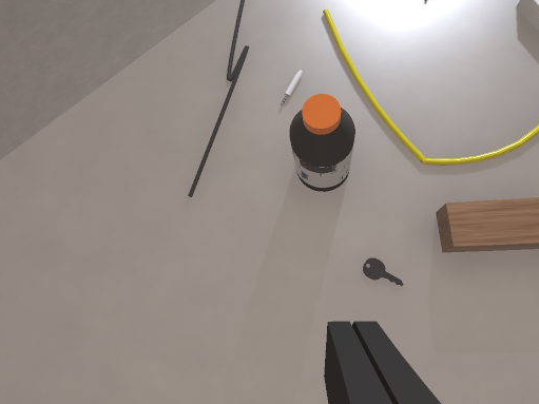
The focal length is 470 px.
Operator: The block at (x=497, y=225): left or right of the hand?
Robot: Right
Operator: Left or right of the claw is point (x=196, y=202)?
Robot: Left
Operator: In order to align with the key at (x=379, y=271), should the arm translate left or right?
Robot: Right
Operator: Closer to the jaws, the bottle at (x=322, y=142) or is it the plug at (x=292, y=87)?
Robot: The bottle
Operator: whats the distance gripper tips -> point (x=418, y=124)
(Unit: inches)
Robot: ~16.9 inches
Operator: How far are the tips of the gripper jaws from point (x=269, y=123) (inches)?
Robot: ~16.8 inches
